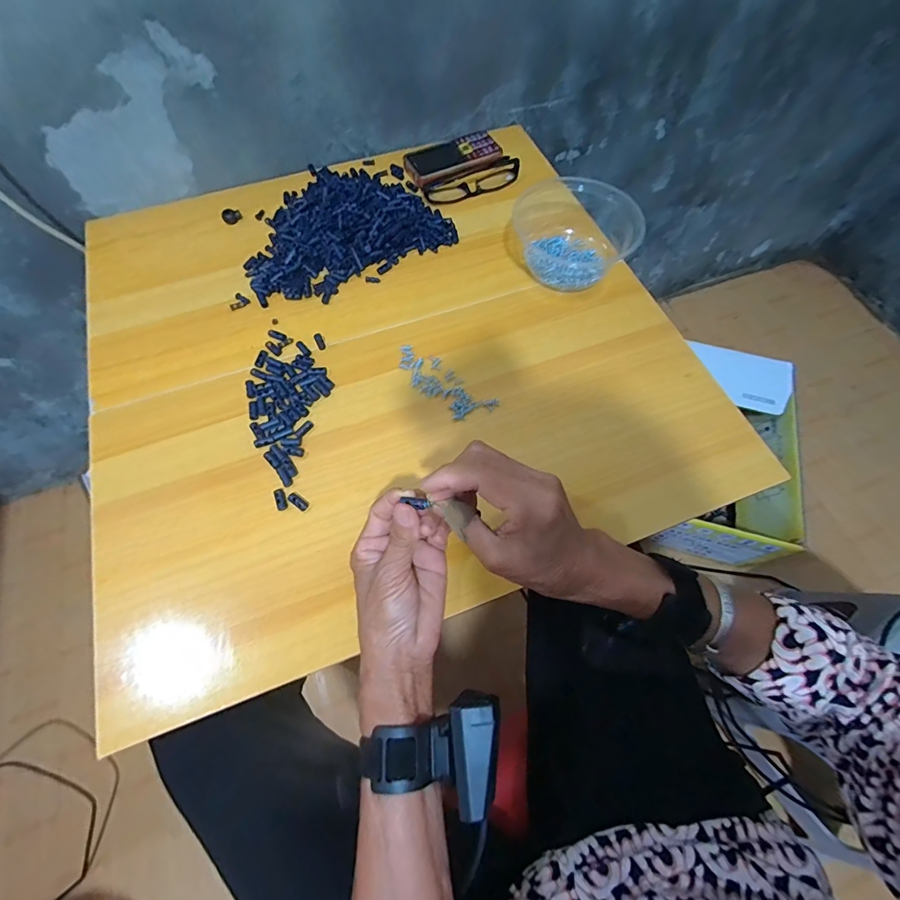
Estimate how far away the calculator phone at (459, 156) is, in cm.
56.9
